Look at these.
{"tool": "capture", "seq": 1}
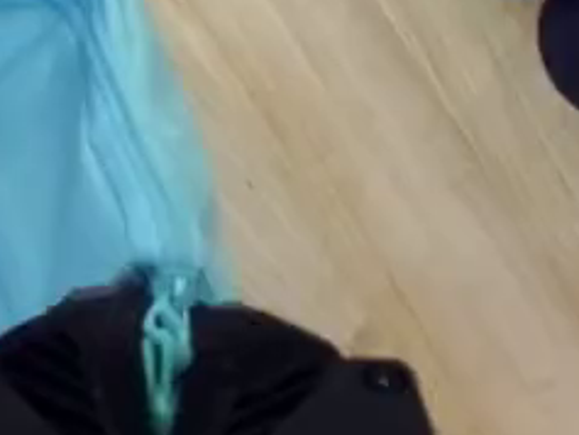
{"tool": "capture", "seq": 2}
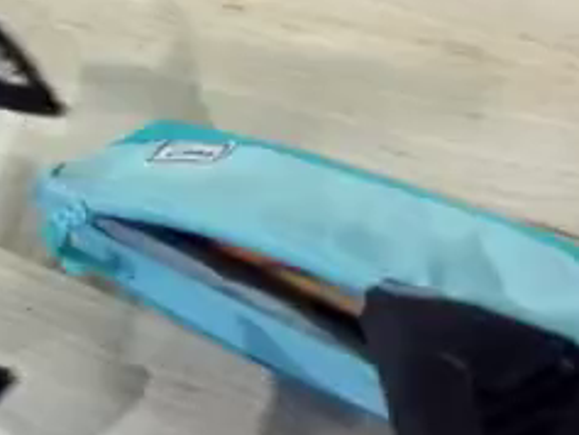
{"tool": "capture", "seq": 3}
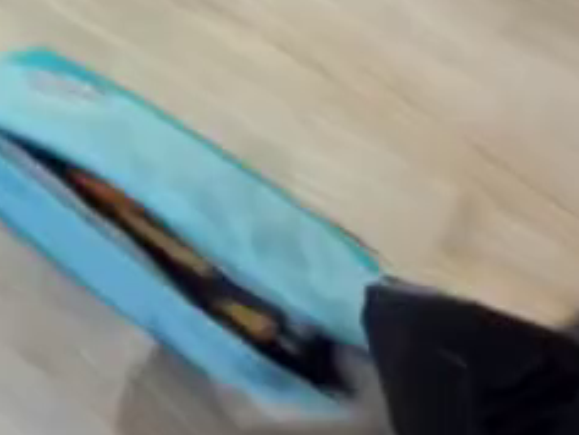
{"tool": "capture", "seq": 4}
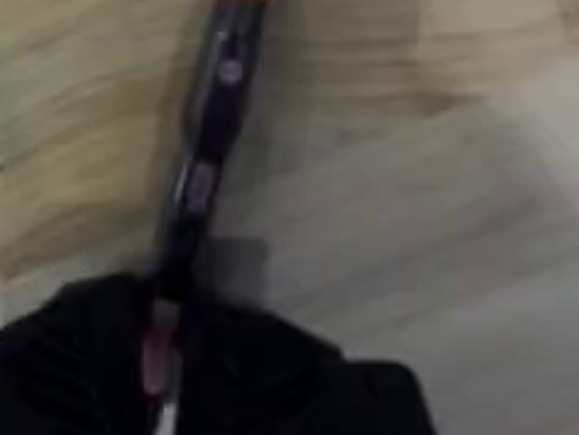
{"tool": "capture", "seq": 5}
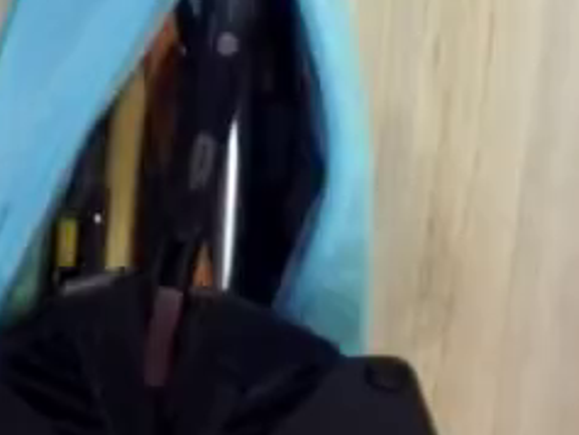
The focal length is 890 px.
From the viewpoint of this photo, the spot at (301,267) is 8 inches away.
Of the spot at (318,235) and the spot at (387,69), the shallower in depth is the spot at (318,235).
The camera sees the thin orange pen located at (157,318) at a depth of 7 inches.
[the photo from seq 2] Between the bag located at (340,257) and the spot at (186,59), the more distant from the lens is the spot at (186,59).
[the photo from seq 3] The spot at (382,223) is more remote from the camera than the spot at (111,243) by 3 inches.
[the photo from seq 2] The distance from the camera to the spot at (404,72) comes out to 15 inches.
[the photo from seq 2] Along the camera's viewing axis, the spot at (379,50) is 15 inches out.
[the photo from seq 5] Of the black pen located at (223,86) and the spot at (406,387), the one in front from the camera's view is the spot at (406,387).
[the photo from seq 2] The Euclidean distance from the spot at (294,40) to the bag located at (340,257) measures 6 inches.
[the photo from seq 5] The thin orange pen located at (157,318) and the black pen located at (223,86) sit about 2 inches from each other.
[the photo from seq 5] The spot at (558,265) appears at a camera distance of 13 inches.
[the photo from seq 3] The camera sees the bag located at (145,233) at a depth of 14 inches.
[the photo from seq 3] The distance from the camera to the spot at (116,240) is 14 inches.
